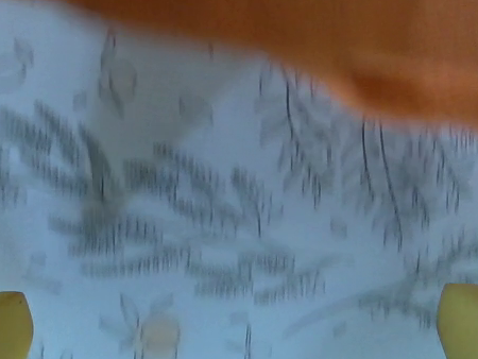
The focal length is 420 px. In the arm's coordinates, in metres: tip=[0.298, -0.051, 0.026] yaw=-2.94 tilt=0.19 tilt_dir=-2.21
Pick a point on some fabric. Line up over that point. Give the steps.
Fabric: at (221, 241)
Spot straight below the gripper: (223, 275)
Offset right in the picture ≈ 0.000 m
Offset up in the picture ≈ 0.010 m
Picture right, in the arm's axes = (cos(yaw), sin(yaw)) = (cos(-2.94), sin(-2.94)) = (-0.980, -0.200)
Picture up, in the arm's axes = (-sin(yaw), cos(yaw)) = (0.200, -0.980)
Move = offset right × picture right + offset up × picture up = 0.000 × (-0.980, -0.200) + 0.010 × (0.200, -0.980) = (0.002, -0.010) m
New position = tip + move = (0.298, -0.051) + (0.002, -0.010) = (0.300, -0.061) m
Length of the move = √(0.002² + (-0.010)²) = 0.010 m
Already lined up (within 0.02 m)? 0.010 < 0.02, so yes
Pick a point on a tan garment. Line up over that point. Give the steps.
Tan garment: at (419, 6)
Spot straight below the gripper: (223, 275)
Offset right in the picture ≈ 0.043 m
Offset up in the picture ≈ 0.064 m
Picture right, in the arm's axes = (cos(yaw), sin(yaw)) = (cos(-2.94), sin(-2.94)) = (-0.980, -0.200)
Picture up, in the arm's axes = (-sin(yaw), cos(yaw)) = (0.200, -0.980)
Move = offset right × picture right + offset up × picture up = 0.043 × (-0.980, -0.200) + 0.064 × (0.200, -0.980) = (-0.029, -0.071) m
New position = tip + move = (0.298, -0.051) + (-0.029, -0.071) = (0.269, -0.122) m
Length of the move = √((-0.029)² + (-0.071)²) = 0.077 m
Already lined up (within 0.02 m)? 0.077 ≥ 0.02, so no
